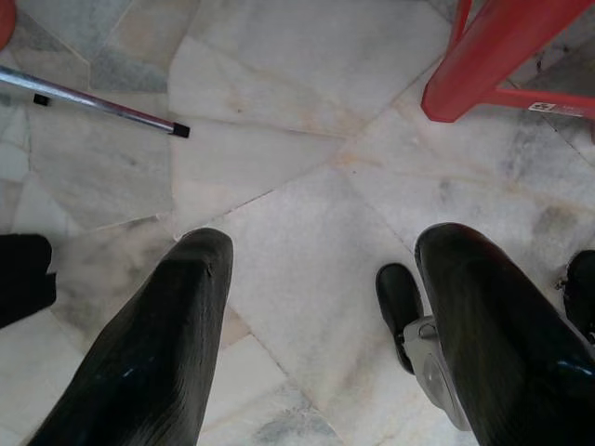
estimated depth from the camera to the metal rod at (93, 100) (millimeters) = 590
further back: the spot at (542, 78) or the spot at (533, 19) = spot at (542, 78)
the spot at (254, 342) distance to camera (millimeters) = 695
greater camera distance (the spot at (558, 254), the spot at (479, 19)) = spot at (558, 254)
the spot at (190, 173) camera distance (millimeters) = 709
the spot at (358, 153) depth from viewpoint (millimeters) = 674
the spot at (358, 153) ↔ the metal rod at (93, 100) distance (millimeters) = 442
